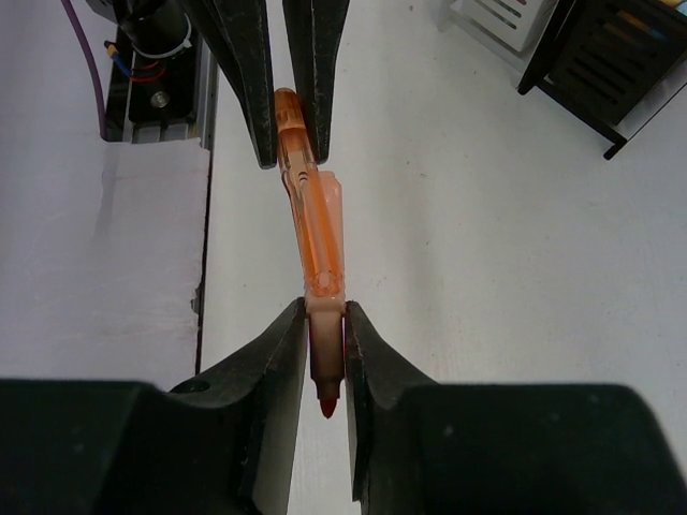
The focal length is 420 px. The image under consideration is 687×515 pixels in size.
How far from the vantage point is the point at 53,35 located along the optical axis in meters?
0.483

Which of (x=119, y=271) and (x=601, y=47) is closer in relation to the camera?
(x=601, y=47)

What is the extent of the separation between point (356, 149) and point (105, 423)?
391 millimetres

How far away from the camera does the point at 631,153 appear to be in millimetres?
381

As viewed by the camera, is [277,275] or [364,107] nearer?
[277,275]

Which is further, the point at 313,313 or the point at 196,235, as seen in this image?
the point at 196,235

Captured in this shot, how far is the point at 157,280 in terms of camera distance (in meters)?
0.385

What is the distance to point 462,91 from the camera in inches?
16.32

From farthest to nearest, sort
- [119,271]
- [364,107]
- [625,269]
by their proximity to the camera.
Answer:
[364,107] > [119,271] > [625,269]

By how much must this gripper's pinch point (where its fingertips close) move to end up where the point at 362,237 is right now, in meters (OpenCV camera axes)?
(0.023, -0.040, 0.231)

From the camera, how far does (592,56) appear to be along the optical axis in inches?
13.07

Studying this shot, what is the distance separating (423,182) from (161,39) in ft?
0.975

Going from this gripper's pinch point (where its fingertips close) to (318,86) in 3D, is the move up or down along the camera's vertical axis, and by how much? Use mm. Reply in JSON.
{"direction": "up", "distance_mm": 77}

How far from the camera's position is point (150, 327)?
37.3 cm

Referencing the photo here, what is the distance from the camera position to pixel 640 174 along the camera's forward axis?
37.5 centimetres

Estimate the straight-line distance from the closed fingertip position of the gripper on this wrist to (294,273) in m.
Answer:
0.230

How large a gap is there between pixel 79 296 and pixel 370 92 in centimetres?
34.3

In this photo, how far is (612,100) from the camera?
13.73 inches

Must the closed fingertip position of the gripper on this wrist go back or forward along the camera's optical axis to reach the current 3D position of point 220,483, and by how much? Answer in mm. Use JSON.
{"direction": "back", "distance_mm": 86}

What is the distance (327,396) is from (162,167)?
0.366 metres

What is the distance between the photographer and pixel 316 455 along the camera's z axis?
333mm

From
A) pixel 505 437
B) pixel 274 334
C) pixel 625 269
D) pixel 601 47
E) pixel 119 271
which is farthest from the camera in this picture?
pixel 119 271

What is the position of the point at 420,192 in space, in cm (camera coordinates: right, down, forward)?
(7.0, -6.6, 38.8)

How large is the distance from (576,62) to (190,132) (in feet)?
1.186

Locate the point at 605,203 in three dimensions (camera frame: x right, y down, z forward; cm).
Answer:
(23.3, -5.4, 37.1)

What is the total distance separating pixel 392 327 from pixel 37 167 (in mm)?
401

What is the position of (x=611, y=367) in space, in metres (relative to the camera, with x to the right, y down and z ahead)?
(0.214, 0.083, 0.333)
